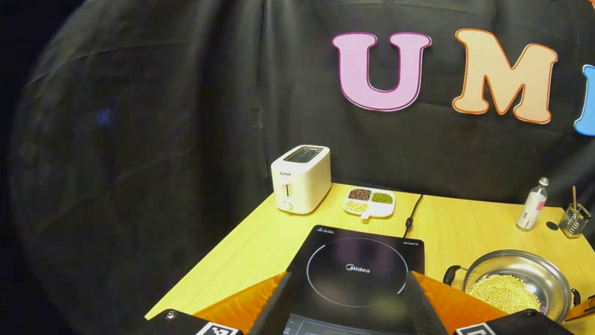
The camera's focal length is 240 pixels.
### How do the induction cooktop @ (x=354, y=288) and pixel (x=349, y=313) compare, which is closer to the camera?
pixel (x=349, y=313)

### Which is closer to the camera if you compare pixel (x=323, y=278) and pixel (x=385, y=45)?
Pixel (x=323, y=278), it seems.

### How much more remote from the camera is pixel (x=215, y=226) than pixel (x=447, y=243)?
Approximately 28.8cm.

